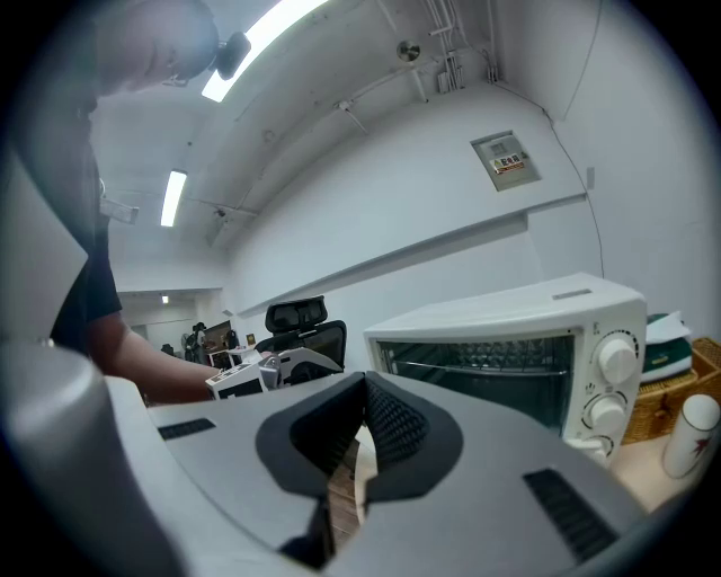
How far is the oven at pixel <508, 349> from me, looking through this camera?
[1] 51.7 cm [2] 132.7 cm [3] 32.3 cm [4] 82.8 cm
3
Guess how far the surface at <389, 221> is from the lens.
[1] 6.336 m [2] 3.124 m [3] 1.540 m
3
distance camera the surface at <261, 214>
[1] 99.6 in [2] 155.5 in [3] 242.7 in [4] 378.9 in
1
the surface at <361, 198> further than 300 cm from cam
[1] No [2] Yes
1
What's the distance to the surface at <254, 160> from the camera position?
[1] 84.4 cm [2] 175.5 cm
2
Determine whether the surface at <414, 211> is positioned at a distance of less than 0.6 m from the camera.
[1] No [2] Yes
1
